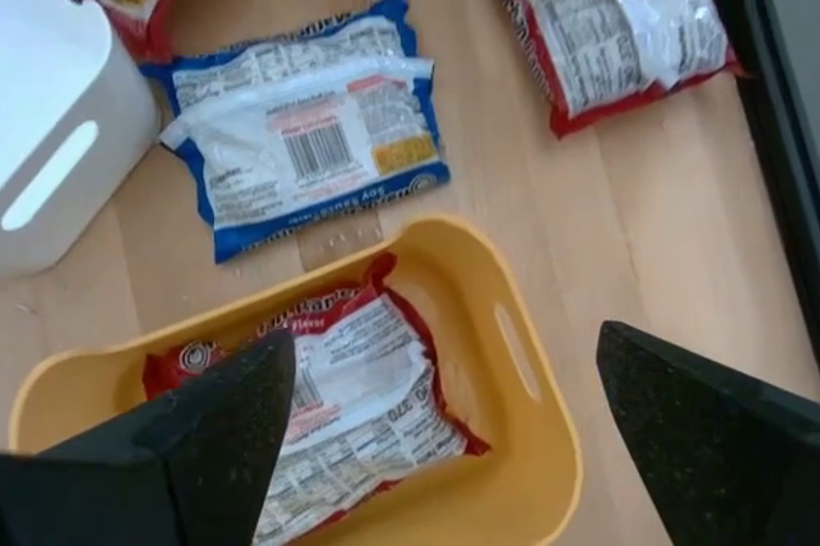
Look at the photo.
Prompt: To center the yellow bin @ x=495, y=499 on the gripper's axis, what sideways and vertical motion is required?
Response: right by 3.8 centimeters / down by 12.9 centimeters

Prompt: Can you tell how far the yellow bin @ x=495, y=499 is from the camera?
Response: around 23.5 centimeters

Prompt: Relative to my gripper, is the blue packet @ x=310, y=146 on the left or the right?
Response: left

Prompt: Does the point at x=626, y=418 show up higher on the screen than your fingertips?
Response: no

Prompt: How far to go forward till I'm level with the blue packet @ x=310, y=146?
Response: around 16.1 centimeters

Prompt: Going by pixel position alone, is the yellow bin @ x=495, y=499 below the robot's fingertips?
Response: yes

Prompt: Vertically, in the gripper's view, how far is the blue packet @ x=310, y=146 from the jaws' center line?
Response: up by 2.7 centimeters

